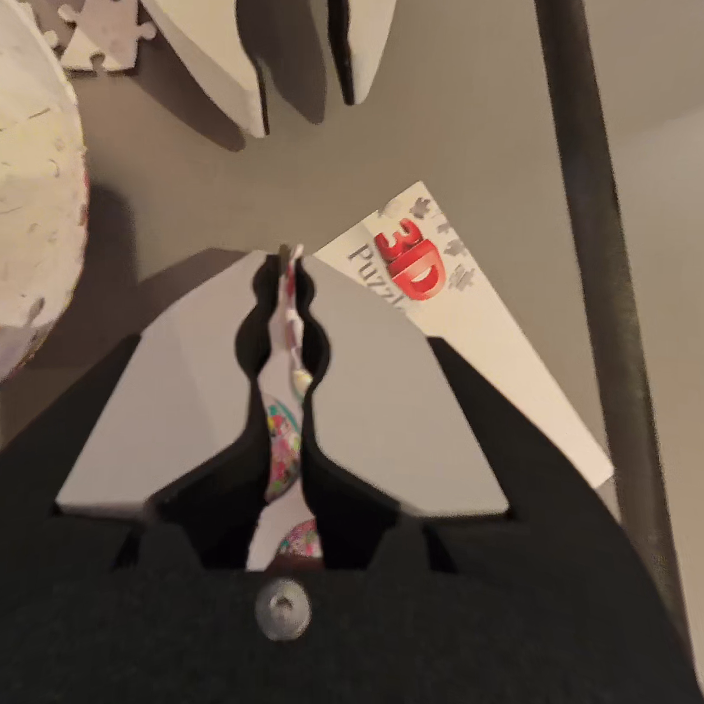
point column 39, row 478 camera range: 63 mm.
camera depth of point column 367, row 435: 77 mm.
point column 458, row 439 or point column 256, row 241 farther away: Point column 256, row 241.
